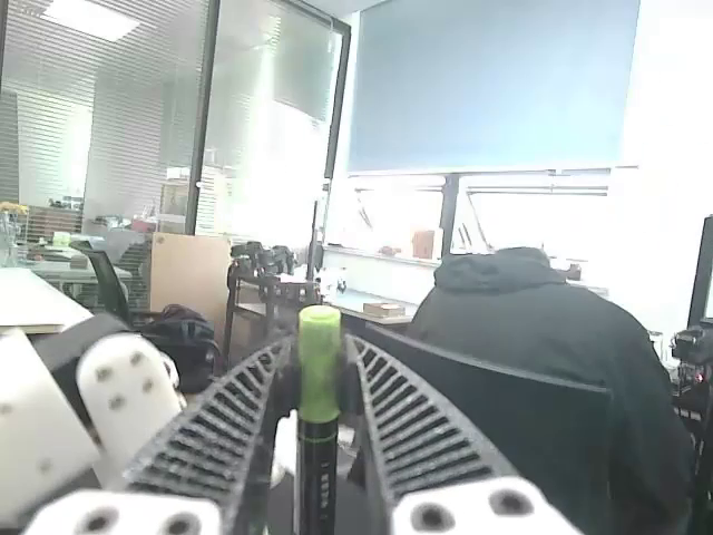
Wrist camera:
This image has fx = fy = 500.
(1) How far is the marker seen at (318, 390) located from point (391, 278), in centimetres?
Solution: 297.7cm
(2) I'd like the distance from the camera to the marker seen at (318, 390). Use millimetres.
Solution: 128mm
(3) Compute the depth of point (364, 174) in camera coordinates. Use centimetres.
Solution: 342.7cm
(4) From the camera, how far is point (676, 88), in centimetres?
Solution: 211.6cm
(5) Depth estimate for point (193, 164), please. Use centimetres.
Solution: 304.3cm
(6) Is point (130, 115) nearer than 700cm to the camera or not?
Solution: yes
